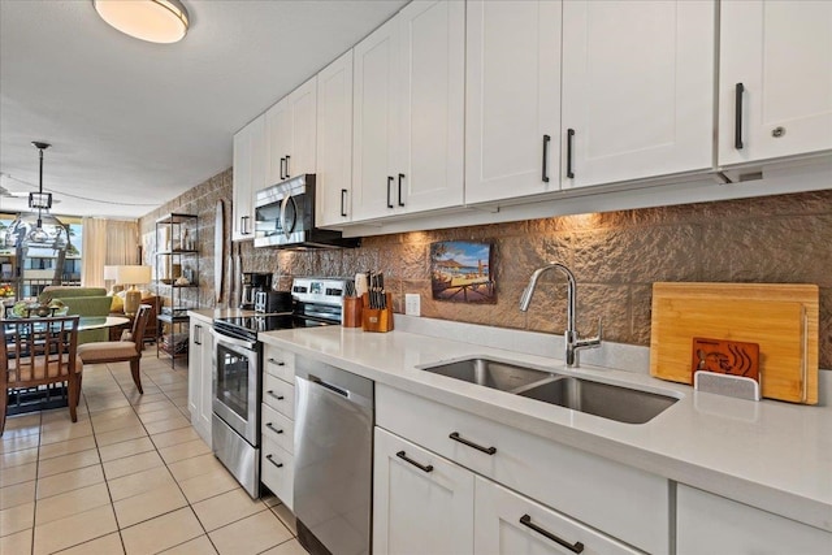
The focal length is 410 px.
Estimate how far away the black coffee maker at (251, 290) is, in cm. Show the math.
Opposite edges: (253, 271), (253, 309)
Actual size ≈ 31.1 cm
Apparent size = 309 - 271 = 38 px
Depth = focal length * actual size / apparent size = 410 * 31.1 / 38 = 335.6 cm
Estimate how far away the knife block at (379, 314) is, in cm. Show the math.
Opposite edges: (376, 291), (376, 332)
Actual size ≈ 22.1 cm
Apparent size = 332 - 291 = 41 px
Depth = focal length * actual size / apparent size = 410 * 22.1 / 41 = 221.0 cm
